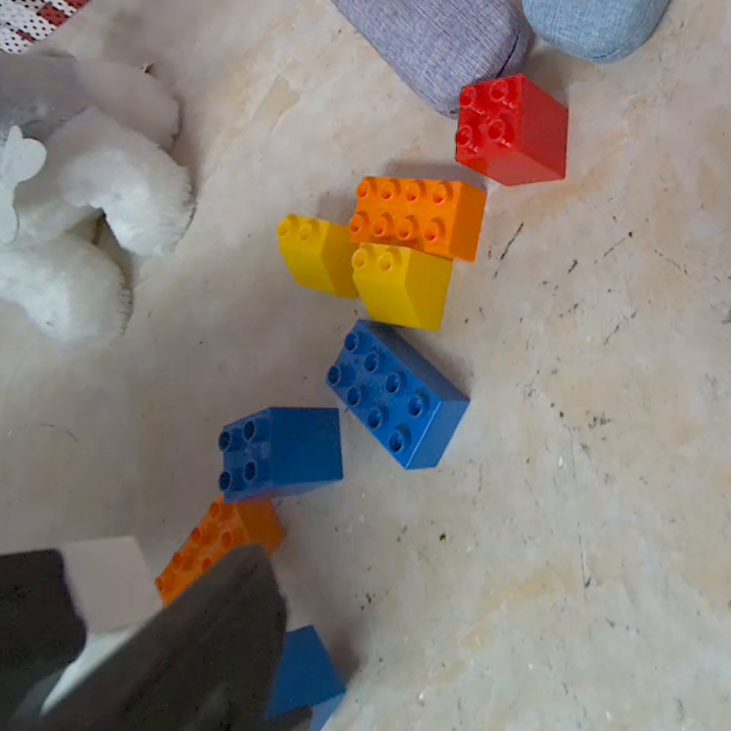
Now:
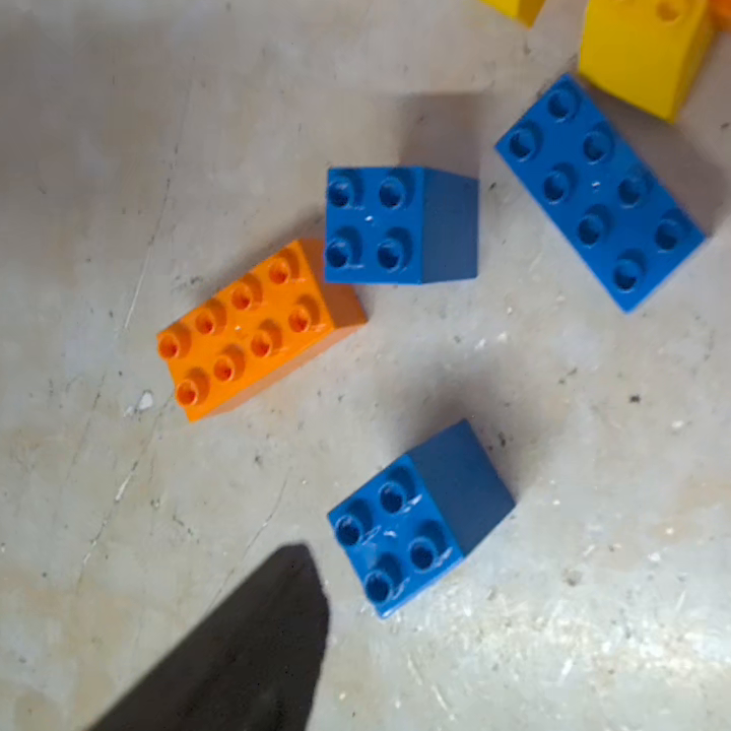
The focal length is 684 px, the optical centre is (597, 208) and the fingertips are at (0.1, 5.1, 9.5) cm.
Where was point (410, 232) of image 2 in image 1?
[264, 455]
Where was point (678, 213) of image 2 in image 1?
[423, 390]
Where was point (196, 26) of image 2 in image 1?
[184, 362]
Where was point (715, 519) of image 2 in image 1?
[503, 617]
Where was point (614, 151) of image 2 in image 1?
[384, 361]
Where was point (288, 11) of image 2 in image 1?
[231, 335]
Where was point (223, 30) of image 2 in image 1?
[198, 360]
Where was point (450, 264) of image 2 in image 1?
[300, 471]
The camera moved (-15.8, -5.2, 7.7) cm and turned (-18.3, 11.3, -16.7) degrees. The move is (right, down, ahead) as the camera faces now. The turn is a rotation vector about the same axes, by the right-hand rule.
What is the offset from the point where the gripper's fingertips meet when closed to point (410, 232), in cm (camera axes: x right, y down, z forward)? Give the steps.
Match in image 1: (264, 455)
Lens distortion: small
Corrected for the turn = (264, 455) rotated by (18.3, -11.3, 16.7) degrees = (64, 112)
Shift in x = 64 - 410 = -346 px
Pixels from centre = 64 - 597 = -533 px
Depth = (focal length * move right - pixels from centre * move ahead) / shift = (684 * (-15.8) - (-533) * 7.7) / (-346) = (-10807.2 - (-4104.1)) / (-346) = -6703.1 / (-346) = 19.4 cm
Right of the camera = (x - centre x) * depth / focal length = (410 - 597) * 19.4 / 684 = -5.3 cm
Down from the camera = (y - centre y) * depth / focal length = (232 - 208) * 19.4 / 684 = 0.7 cm
Offset = (right, down, depth) - fingertips = (-5.3, 0.7, 19.4) - (0.1, 5.1, 9.5) = (-5.4, -4.4, 9.9) cm
If I closed now, would that point be between the fingertips? no
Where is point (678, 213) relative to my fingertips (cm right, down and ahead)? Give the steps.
Match in image 1: (423, 390)
Lens distortion: small
Corrected for the turn = (423, 390) rotated by (18.3, -11.3, 16.7) degrees = (260, 94)
Shift in x = 260 - 678 = -418 px
Pixels from centre = 260 - 597 = -337 px
Depth = (focal length * move right - pixels from centre * move ahead) / shift = (684 * (-15.8) - (-337) * 7.7) / (-418) = (-10807.2 - (-2594.9)) / (-418) = -8212.3 / (-418) = 19.6 cm
Right of the camera = (x - centre x) * depth / focal length = (678 - 597) * 19.6 / 684 = 2.3 cm
Down from the camera = (y - centre y) * depth / focal length = (213 - 208) * 19.6 / 684 = 0.1 cm
Offset = (right, down, depth) - fingertips = (2.3, 0.1, 19.6) - (0.1, 5.1, 9.5) = (2.2, -5.0, 10.1) cm
If I closed now, would that point be between the fingertips? no
